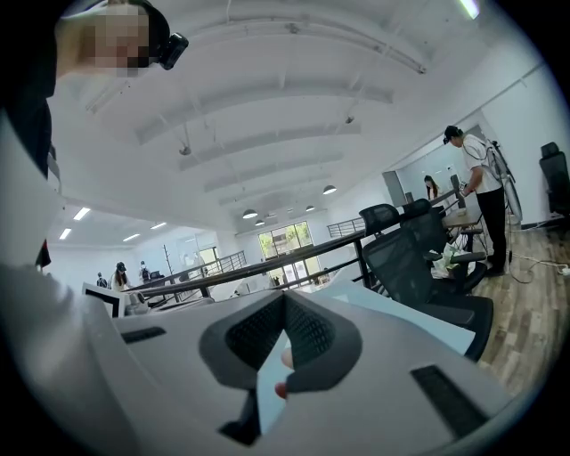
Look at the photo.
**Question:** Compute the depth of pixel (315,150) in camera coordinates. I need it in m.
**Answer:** 4.34 m

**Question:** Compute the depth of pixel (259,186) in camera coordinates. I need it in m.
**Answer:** 5.60 m

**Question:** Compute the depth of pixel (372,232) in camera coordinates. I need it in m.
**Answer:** 0.77 m

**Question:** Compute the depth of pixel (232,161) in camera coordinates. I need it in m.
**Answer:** 3.71 m

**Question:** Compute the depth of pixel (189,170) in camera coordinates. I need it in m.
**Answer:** 3.26 m

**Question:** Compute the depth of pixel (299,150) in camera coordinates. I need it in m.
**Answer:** 4.16 m

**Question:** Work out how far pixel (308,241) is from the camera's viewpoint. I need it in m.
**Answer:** 7.52 m

